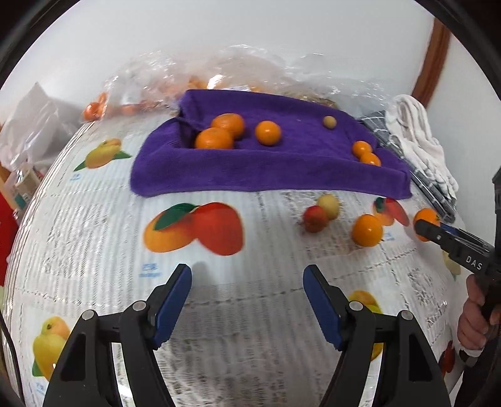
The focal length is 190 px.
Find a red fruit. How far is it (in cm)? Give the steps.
Location: (315, 219)
Endpoints: (311, 206), (319, 231)
Size in pixels = sqrt((319 - 311)**2 + (231 - 206)**2) = 26 px
Real size ~ 2.3 cm
Depth = focal length * real size / size in pixels = 190 * 2.3 / 26 = 16.8 cm
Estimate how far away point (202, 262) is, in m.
0.14
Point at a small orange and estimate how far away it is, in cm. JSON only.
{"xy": [268, 132], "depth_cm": 22.0}
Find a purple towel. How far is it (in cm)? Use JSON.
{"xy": [312, 156], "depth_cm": 18.0}
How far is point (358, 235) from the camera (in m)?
0.16
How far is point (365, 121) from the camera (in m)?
0.35
